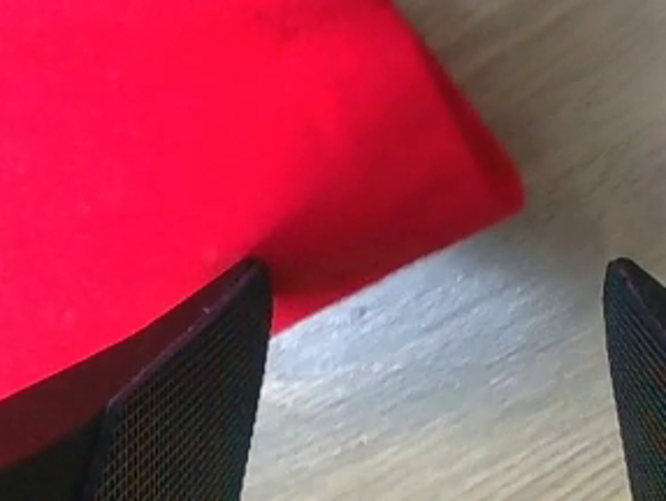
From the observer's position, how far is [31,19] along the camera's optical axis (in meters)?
0.155

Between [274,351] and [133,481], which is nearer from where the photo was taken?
[133,481]

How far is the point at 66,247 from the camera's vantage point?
175 millimetres

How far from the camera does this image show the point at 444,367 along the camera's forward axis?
169 millimetres

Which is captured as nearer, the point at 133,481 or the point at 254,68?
the point at 133,481

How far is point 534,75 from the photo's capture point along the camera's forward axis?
0.139m

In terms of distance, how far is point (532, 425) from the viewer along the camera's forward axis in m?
0.170

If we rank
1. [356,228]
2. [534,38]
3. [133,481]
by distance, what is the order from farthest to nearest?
[356,228] > [534,38] > [133,481]

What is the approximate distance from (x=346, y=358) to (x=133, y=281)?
42mm

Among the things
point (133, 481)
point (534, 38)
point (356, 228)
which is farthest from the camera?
point (356, 228)

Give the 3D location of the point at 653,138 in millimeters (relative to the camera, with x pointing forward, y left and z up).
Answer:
(139, -51, 18)

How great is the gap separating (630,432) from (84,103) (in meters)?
0.103

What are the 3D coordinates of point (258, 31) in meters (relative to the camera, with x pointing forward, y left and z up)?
(0.146, 0.012, 0.035)

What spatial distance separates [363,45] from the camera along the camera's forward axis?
0.467 ft

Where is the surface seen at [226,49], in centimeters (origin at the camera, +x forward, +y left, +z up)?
(14.9, 1.7, 3.3)

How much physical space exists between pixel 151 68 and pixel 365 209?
0.042m

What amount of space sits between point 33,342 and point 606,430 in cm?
11.0

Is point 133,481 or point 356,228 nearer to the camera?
point 133,481

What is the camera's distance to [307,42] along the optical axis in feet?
0.475

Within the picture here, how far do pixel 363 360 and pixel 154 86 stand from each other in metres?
0.062

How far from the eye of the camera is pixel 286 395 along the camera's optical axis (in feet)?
0.591

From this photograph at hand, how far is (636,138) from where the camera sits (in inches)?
5.50
